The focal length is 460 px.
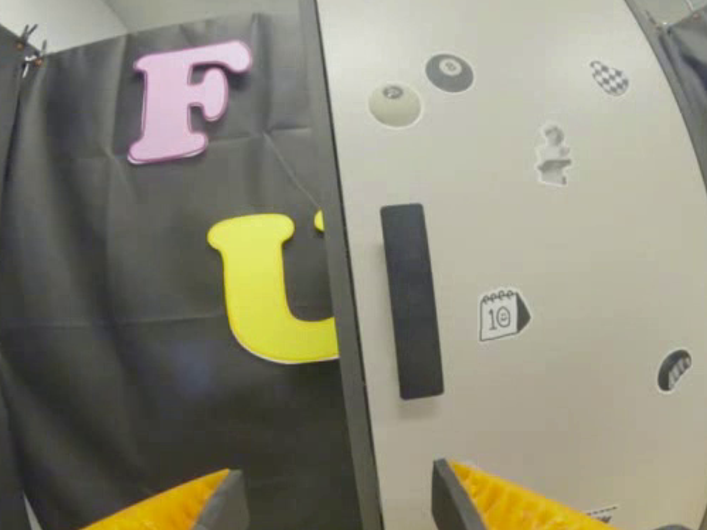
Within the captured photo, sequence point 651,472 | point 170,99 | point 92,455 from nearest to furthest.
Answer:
point 651,472, point 92,455, point 170,99

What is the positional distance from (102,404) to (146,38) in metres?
1.026

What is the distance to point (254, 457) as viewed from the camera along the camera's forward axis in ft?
2.702

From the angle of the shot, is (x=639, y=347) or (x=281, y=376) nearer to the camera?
(x=639, y=347)

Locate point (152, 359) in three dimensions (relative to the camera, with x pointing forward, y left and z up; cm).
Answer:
(83.5, 40.4, -22.0)

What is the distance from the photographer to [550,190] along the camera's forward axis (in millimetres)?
352

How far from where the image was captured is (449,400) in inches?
13.22

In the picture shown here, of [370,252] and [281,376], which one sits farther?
[281,376]

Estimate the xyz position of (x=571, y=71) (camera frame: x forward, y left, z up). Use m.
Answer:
(0.367, -0.215, 0.210)

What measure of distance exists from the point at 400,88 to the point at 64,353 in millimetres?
876

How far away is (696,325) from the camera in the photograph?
0.334m

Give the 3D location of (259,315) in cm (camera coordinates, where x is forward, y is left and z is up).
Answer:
(84.7, 17.8, -11.0)

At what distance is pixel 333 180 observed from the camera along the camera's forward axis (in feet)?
1.166

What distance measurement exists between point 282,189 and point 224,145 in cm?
18.1

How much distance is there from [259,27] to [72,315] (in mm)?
898

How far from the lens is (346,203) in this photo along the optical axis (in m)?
0.354

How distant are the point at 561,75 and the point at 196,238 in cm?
74.9

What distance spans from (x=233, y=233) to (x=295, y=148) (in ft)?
0.811

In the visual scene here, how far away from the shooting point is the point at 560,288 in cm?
34.2

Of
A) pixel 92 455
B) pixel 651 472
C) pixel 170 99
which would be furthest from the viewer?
pixel 170 99

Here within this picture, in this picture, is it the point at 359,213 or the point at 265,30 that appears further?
the point at 265,30

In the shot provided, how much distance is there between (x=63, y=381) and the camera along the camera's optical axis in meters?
0.793

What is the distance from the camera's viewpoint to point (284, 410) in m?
0.832
